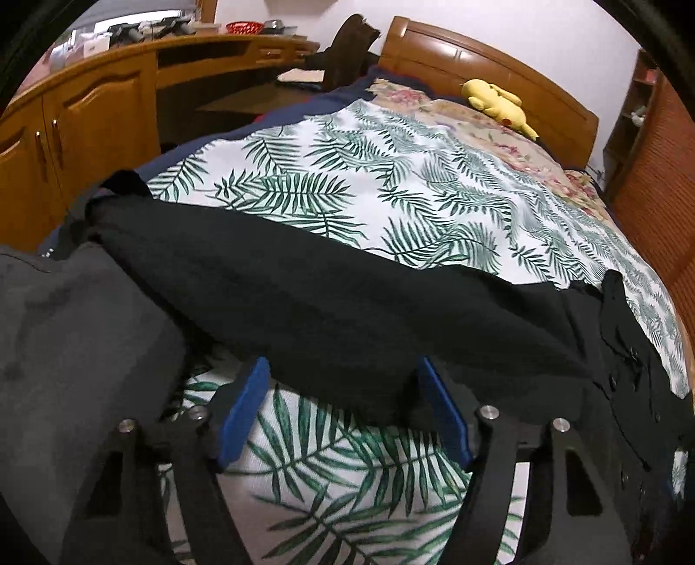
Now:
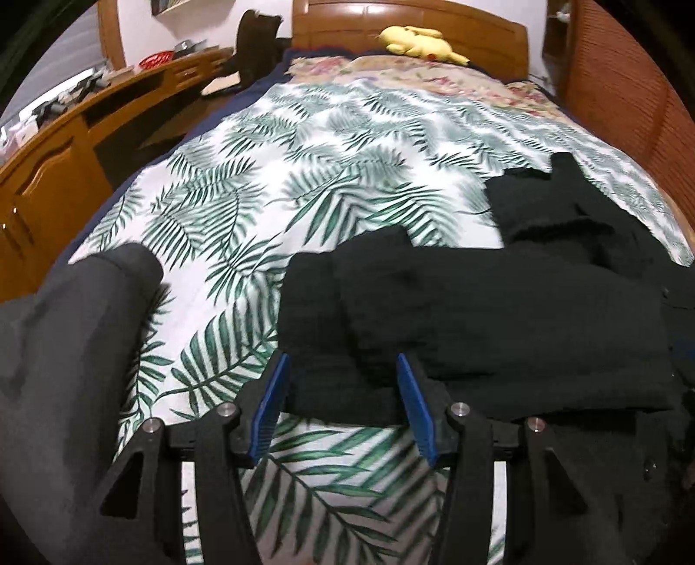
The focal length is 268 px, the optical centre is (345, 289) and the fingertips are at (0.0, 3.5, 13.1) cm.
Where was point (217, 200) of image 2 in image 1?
[301, 216]
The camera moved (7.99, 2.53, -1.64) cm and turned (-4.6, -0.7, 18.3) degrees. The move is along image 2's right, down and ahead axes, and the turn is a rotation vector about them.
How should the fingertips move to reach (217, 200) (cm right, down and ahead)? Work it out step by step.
Same point in image 1: (301, 216)
Lens distortion: too large to triangulate
Depth ≈ 26.0 cm
Right of the camera ≈ -14.2 cm
Down from the camera ≈ -9.8 cm
Offset = (right, down, depth) - fingertips = (-14.2, -9.8, 26.0) - (0.0, 3.5, 13.1) = (-14.2, -13.3, 12.9) cm
Would closing now pinch that exact spot? no
